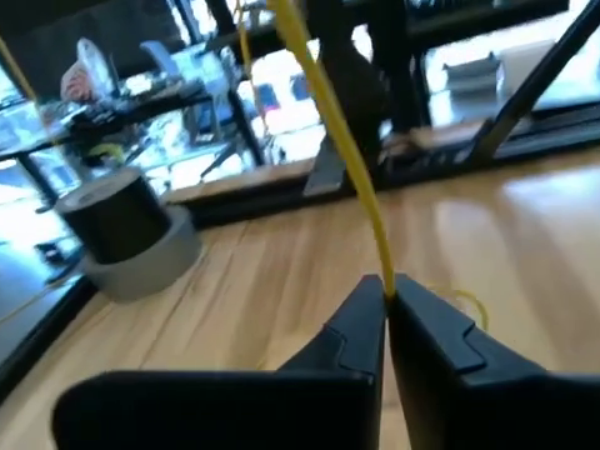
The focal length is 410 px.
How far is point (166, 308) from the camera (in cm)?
46.0
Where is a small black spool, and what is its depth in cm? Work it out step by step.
Pixel: (115, 216)
Edges: (80, 238), (153, 192)
Span in the image = sqrt((153 - 80)^2 + (238 - 192)^2) = 86 px
True span: about 9.5 cm
Distance from the camera = focal length * true span / span in the image = 410 * 9.5 / 86 = 45.3 cm
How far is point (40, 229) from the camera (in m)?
3.330
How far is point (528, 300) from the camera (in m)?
0.324
